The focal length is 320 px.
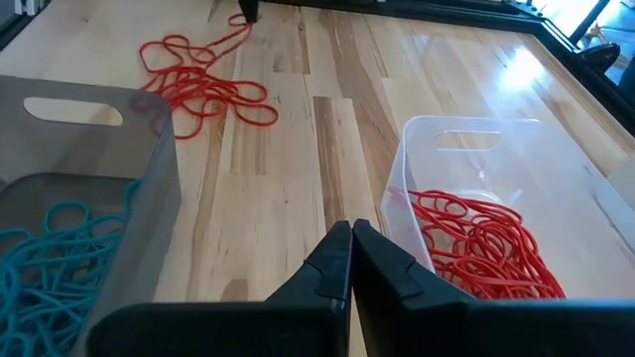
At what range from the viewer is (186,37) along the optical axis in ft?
1.274

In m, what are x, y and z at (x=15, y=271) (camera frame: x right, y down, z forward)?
(-0.161, 0.048, 0.167)

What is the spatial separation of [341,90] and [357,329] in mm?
256

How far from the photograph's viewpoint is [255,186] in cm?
26.7

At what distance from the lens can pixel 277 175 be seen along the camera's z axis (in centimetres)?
27.8

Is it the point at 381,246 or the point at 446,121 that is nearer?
the point at 381,246

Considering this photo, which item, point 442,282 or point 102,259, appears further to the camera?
point 102,259

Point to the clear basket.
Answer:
(496, 134)

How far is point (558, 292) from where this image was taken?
0.739 feet

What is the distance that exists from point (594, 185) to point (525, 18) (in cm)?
37.4

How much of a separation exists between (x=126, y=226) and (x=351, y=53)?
36.3 centimetres

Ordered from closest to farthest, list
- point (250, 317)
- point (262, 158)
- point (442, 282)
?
point (250, 317)
point (442, 282)
point (262, 158)

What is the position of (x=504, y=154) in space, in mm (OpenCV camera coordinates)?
(194, -27, 344)

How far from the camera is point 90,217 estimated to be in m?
0.223

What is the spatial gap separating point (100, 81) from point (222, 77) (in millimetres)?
116

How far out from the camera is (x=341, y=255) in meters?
0.076

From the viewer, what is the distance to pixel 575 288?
0.832ft

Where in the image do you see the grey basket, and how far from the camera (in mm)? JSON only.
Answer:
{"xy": [159, 170], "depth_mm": 181}

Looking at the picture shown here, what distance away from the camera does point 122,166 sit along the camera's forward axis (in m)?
0.240
